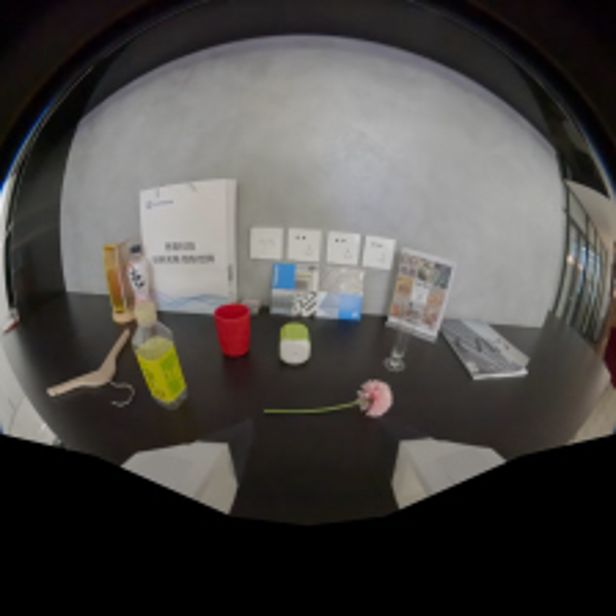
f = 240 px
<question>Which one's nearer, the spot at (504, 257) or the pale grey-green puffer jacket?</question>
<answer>Not in this picture.</answer>
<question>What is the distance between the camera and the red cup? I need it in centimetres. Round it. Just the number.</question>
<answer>43</answer>
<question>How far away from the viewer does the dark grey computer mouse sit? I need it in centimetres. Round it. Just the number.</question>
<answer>No dark grey computer mouse visible.</answer>
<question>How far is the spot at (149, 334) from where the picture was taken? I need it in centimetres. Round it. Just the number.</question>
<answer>27</answer>
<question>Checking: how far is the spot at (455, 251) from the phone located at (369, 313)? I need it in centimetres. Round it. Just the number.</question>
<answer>No phone in view.</answer>
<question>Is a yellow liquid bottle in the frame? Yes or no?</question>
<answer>Yes.</answer>
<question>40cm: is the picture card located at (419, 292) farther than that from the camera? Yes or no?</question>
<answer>Yes.</answer>
